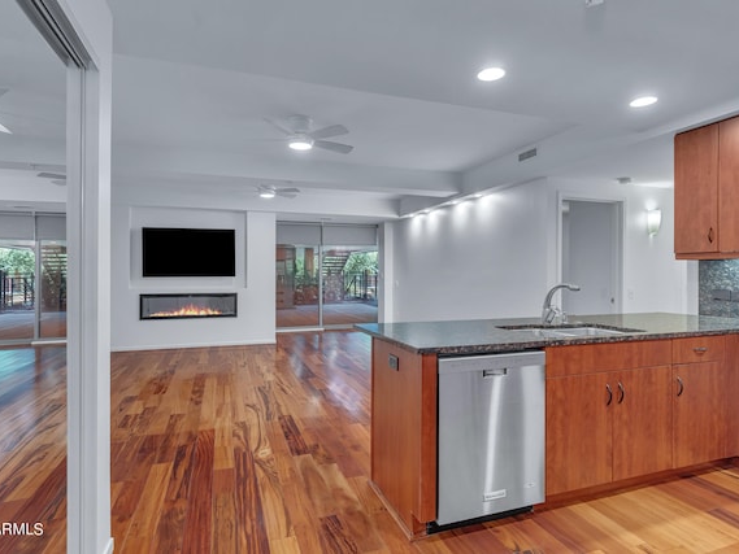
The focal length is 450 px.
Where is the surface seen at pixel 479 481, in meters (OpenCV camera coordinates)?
(0.54, 1.01, 2.21)

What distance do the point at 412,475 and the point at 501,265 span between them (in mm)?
3777

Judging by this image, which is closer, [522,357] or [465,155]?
[522,357]

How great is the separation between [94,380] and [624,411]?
2.64 m

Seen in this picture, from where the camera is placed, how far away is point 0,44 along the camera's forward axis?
1492mm

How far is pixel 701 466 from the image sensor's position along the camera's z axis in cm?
285

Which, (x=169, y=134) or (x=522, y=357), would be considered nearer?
(x=522, y=357)

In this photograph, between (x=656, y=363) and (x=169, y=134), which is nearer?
(x=656, y=363)

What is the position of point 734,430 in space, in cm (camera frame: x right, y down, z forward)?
(230, 96, 284)

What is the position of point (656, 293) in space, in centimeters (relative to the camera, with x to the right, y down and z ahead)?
(342, 20, 538)

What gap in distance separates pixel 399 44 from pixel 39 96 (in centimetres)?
153

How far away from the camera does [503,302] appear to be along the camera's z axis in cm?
544

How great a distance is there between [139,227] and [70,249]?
6.09m

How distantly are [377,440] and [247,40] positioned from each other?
2215 millimetres

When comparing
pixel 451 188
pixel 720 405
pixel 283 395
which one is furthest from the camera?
pixel 451 188

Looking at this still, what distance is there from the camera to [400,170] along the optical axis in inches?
229

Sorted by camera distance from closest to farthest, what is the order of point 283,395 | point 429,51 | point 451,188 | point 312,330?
point 429,51 < point 283,395 < point 451,188 < point 312,330

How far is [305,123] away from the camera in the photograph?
384 cm

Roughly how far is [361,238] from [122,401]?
6.28 m

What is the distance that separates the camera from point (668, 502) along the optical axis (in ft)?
8.16

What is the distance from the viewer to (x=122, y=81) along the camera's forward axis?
309 centimetres

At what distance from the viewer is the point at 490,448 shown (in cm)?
222

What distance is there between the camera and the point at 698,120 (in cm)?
315
